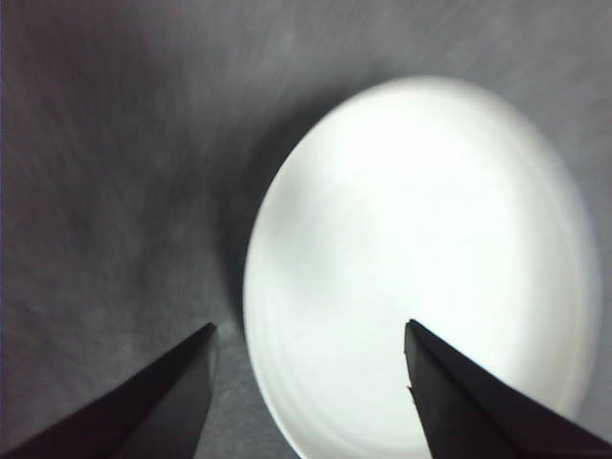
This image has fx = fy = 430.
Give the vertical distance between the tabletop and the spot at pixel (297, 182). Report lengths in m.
0.02 meters.
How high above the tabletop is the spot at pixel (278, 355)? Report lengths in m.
0.02 meters.
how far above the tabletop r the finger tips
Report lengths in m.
0.10 meters.
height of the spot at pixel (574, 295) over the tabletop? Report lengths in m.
0.02 meters.
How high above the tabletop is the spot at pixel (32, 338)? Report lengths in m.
0.00 meters.
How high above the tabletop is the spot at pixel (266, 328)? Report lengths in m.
0.02 meters.
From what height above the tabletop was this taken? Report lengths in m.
0.22 meters.
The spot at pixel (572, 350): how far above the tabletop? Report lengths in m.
0.02 meters.
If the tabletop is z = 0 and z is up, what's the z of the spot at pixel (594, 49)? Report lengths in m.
0.00 meters.
